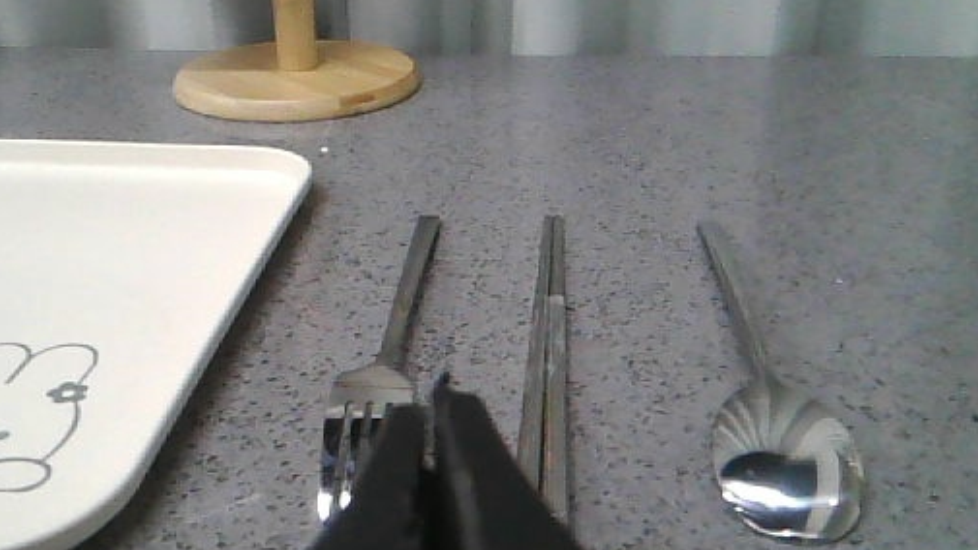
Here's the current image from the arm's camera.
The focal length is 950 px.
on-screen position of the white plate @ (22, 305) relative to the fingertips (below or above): above
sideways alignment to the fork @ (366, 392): 0.018 meters left
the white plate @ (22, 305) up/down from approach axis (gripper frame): 0.080 meters down
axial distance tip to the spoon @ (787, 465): 0.111 meters
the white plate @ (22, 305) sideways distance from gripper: 0.145 meters left
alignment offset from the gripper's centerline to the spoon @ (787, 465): 0.091 meters right, then 0.077 meters down
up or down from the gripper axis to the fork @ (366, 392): down
